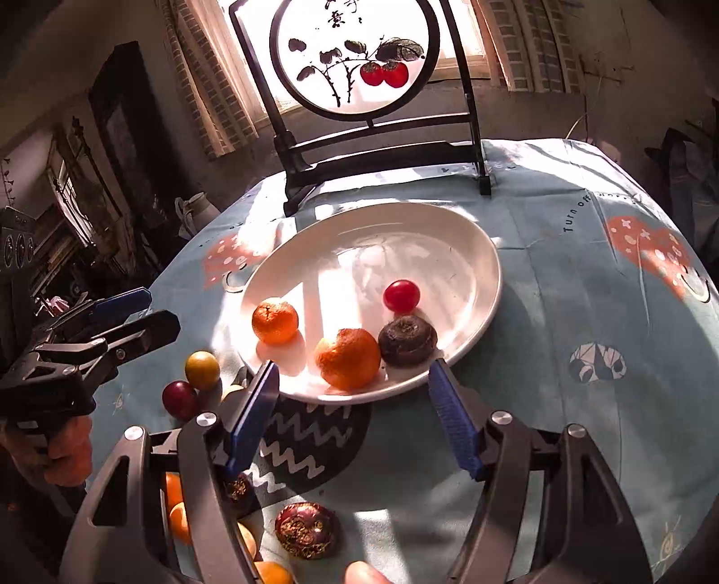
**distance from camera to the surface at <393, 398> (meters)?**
0.188 meters

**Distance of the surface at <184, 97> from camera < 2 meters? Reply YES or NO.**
YES

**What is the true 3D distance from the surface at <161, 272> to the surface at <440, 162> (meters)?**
2.105 meters

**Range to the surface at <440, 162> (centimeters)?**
41.0 centimeters

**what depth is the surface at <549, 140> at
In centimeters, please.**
42.4 centimeters

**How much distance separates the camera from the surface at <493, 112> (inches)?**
29.1 inches

